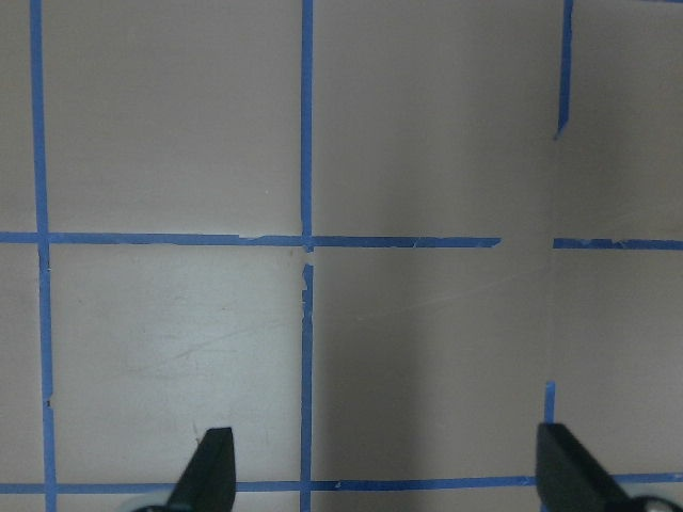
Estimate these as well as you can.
(1) Estimate the distance from the camera to pixel x=458, y=465. No need to be exact.
Solution: about 491 millimetres
(2) Please give distance of pixel x=374, y=244 from pixel x=336, y=117. No need to be exact.
Solution: about 123 millimetres
(3) Estimate how far from the lens pixel x=374, y=244 is. No need to be exact.
Solution: about 470 millimetres
(4) For this image, is pixel x=266, y=400 less than 200 millimetres away from the camera?
Solution: no
(5) What is the depth value of pixel x=336, y=117? No need to be exact.
Solution: about 459 millimetres
